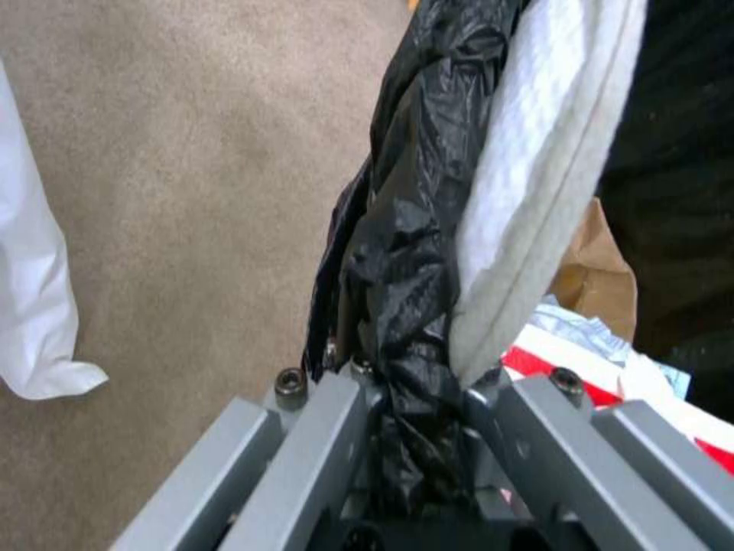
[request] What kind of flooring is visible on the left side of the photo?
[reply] Beige-brown carpet
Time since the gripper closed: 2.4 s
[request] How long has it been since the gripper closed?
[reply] 2.4 s
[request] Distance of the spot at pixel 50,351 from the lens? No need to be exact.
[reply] 0.40 m or so.
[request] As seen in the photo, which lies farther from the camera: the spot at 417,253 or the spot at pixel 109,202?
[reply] The spot at pixel 109,202 is deeper.
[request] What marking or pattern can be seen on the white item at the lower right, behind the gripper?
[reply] It has bold red bands on a white background.
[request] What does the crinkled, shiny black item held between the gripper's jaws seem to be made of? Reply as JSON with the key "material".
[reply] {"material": "plastic"}
